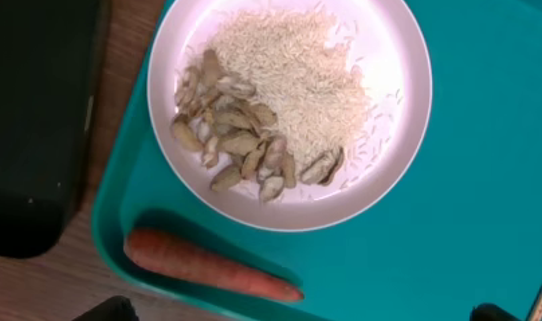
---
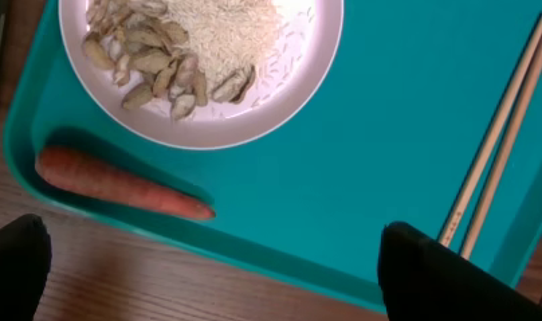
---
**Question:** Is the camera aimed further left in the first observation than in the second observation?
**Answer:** yes

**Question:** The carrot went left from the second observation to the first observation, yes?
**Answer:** no

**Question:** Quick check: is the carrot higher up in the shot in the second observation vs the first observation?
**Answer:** yes

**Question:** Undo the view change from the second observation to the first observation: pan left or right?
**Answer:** right

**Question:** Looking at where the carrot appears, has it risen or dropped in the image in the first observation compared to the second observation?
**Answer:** dropped

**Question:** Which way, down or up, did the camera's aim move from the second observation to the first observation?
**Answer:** up

